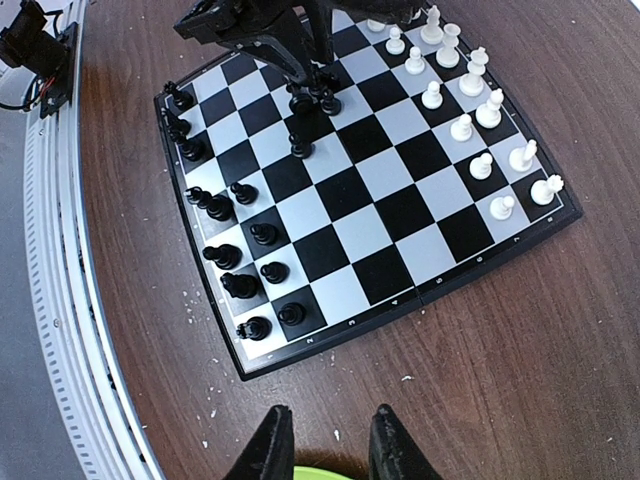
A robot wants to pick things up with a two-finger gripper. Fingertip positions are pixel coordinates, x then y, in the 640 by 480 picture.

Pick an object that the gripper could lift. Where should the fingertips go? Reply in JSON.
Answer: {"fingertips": [[289, 167], [312, 133]]}

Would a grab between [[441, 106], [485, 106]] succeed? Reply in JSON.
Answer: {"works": false, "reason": "misses"}

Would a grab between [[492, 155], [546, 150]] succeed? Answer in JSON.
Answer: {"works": true}

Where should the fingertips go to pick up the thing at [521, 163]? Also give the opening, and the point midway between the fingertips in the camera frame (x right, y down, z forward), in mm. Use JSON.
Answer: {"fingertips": [[504, 140], [540, 175]], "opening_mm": 36, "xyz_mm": [140, -57, 210]}

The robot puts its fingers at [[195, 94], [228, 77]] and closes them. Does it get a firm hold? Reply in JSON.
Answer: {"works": false, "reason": "misses"}

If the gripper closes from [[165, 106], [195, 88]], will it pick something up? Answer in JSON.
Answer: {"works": true}

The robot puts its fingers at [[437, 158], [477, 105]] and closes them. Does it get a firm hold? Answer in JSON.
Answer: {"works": false, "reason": "blocked"}

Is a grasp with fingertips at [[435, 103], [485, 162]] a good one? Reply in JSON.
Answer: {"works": false, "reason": "blocked"}

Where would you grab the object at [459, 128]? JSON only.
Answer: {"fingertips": [[456, 105], [466, 157]]}

